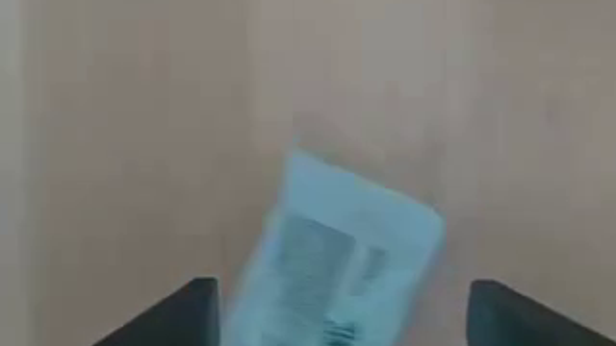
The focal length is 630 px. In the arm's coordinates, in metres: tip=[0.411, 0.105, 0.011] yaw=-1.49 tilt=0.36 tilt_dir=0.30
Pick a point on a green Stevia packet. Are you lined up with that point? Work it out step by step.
Green Stevia packet: at (322, 333)
Going straight down, the gripper lands at: (349, 304)
Error right in the image ≈ -0.006 m
Error up in the image ≈ -0.007 m
Image right, in the arm's axes = (cos(yaw), sin(yaw)) = (cos(-1.49), sin(-1.49)) = (0.081, -0.997)
Image up, in the arm's axes = (-sin(yaw), cos(yaw)) = (0.997, 0.081)
Move = error right * image right + error up * image up = -0.006 * (0.081, -0.997) + (-0.007) * (0.997, 0.081) = (-0.007, 0.005) m
Target = tip + move = (0.411, 0.105) + (-0.007, 0.005) = (0.404, 0.110) m
Length of the move = sqrt((-0.007)^2 + 0.005^2) = 0.009 m
Lined up (within 0.02 m)? 0.009 < 0.02, so yes
